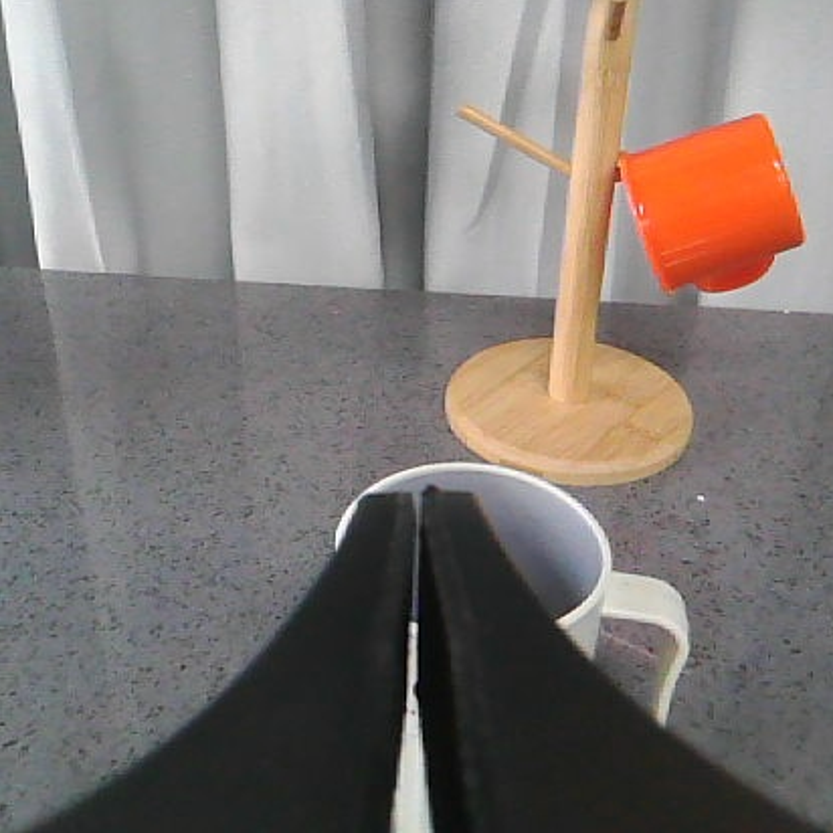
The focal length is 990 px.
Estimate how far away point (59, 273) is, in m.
0.690
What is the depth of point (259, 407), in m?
0.547
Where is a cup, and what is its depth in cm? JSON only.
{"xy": [712, 201], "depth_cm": 45.1}
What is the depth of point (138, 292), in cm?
67.0
